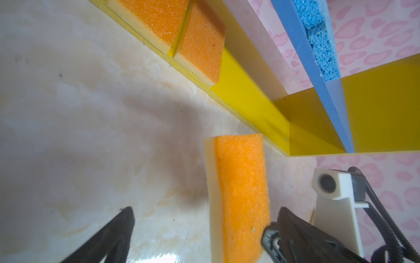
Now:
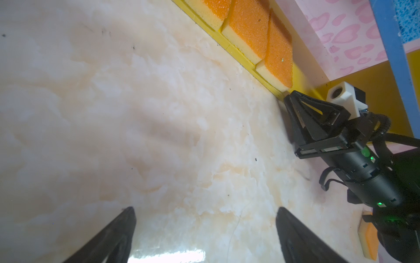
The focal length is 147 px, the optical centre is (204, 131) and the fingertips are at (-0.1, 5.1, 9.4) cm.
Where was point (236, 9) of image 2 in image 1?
[187, 36]
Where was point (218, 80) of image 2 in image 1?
[168, 102]
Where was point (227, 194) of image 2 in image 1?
[173, 219]
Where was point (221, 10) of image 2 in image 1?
[167, 36]
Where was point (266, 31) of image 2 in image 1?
[221, 55]
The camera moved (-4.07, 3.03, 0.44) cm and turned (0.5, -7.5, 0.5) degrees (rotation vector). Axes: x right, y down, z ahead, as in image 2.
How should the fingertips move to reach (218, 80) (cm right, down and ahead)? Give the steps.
Same point in image 1: (168, 102)
Lens distortion: small
Corrected for the turn = (168, 102) rotated by (-0.5, 7.5, -0.5) degrees = (188, 104)
Disparity in x = 188 - 218 = -30 px
Pixels from centre = 188 - 204 = -16 px
Depth = (focal length · move right - pixels from centre · move ahead) / disparity = (147 · (-4.07) - (-16) · 0.44) / (-30) = (-598.29 - (-7.04)) / (-30) = -591.25 / (-30) = 19.7 cm
Right of the camera ≈ 1.9 cm
Down from the camera ≈ -6.4 cm
Offset = (right, down, depth) - fingertips = (1.9, -6.4, 19.7) - (-0.1, 5.1, 9.4) = (2.0, -11.5, 10.3) cm
Would the fingertips close on that exact spot? no
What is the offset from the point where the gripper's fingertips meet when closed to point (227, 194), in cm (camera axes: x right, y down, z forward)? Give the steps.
Same point in image 1: (173, 219)
Lens distortion: small
Corrected for the turn = (173, 219) rotated by (-0.5, 7.5, -0.5) degrees = (193, 219)
Disparity in x = 193 - 227 = -34 px
Pixels from centre = 193 - 204 = -11 px
Depth = (focal length · move right - pixels from centre · move ahead) / disparity = (147 · (-4.07) - (-11) · 0.44) / (-34) = (-598.29 - (-4.84)) / (-34) = -593.45 / (-34) = 17.5 cm
Right of the camera ≈ 2.7 cm
Down from the camera ≈ 7.0 cm
Offset = (right, down, depth) - fingertips = (2.7, 7.0, 17.5) - (-0.1, 5.1, 9.4) = (2.8, 1.9, 8.1) cm
Would the fingertips close on that exact spot? no
